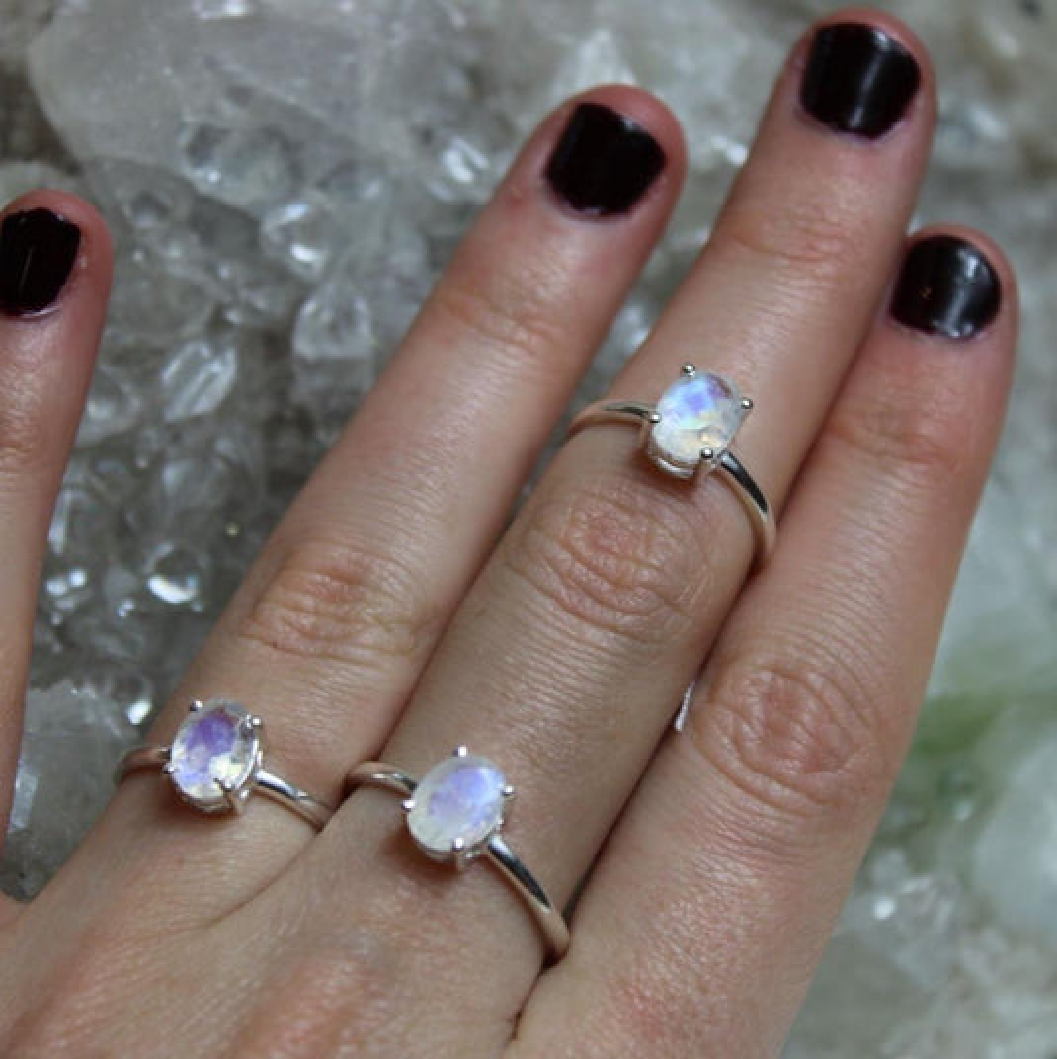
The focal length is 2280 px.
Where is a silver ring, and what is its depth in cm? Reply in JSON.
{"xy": [467, 824], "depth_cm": 16.6}
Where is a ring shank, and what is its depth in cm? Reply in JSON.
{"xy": [490, 852], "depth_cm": 16.8}
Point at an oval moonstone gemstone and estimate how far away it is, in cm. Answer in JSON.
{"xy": [694, 421], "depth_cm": 17.6}
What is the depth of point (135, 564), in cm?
20.8
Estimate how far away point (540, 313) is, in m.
0.19
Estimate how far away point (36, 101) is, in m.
0.22
